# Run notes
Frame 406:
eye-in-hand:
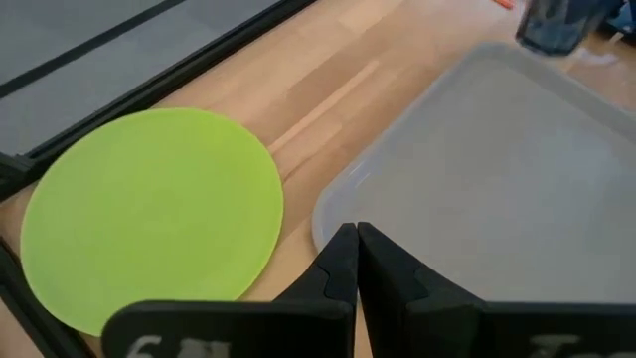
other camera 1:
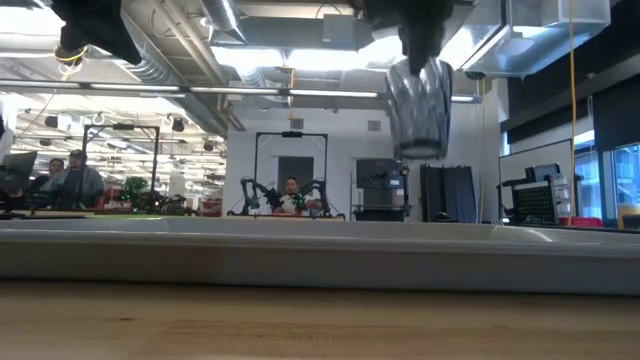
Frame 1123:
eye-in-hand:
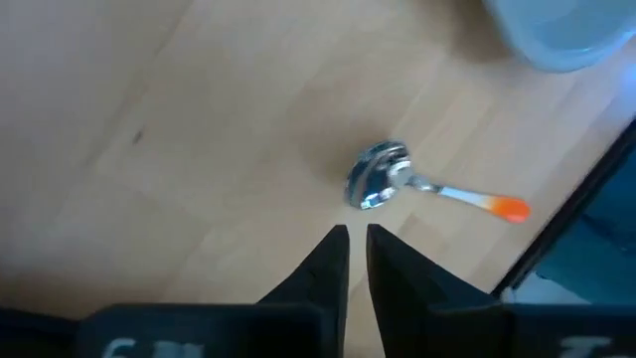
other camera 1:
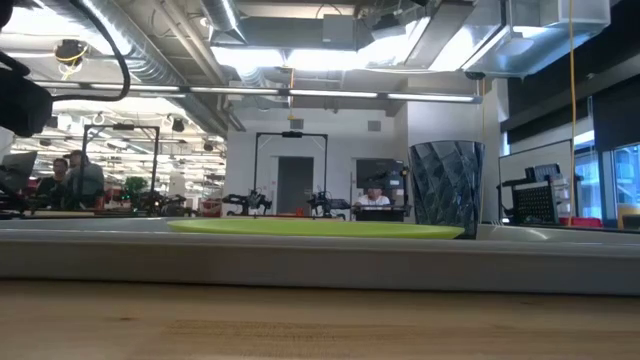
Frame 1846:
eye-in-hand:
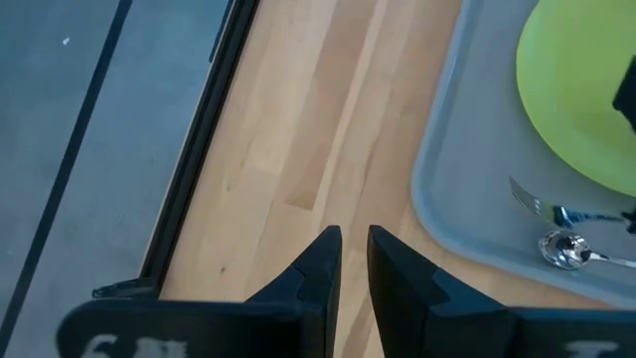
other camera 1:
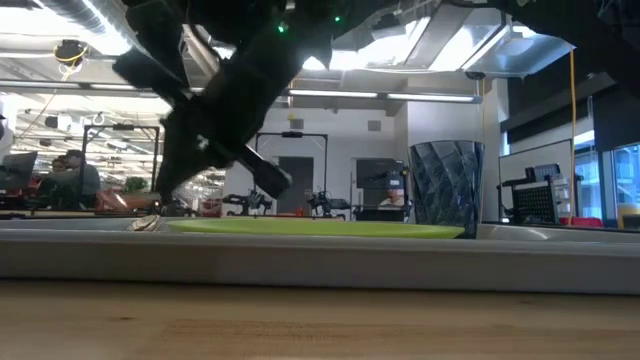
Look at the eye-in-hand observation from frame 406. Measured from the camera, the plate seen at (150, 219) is thirty-four centimetres away.
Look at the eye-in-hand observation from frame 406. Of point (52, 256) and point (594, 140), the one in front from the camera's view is point (52, 256).
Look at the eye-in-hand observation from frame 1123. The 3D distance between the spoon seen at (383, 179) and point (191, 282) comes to ten centimetres.
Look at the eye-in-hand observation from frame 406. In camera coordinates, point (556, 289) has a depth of thirty-five centimetres.
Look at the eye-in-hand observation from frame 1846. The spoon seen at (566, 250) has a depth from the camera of twenty-eight centimetres.
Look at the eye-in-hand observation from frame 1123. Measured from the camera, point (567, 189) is twenty-six centimetres away.
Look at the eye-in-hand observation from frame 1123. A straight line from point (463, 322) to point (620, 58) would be twenty-seven centimetres long.
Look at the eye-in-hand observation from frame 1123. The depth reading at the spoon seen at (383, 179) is fifteen centimetres.
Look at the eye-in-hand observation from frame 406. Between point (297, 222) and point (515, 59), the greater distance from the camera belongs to point (515, 59).
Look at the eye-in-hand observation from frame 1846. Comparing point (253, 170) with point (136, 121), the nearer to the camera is point (253, 170).
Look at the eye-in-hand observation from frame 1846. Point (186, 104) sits one hundred forty centimetres from the camera.
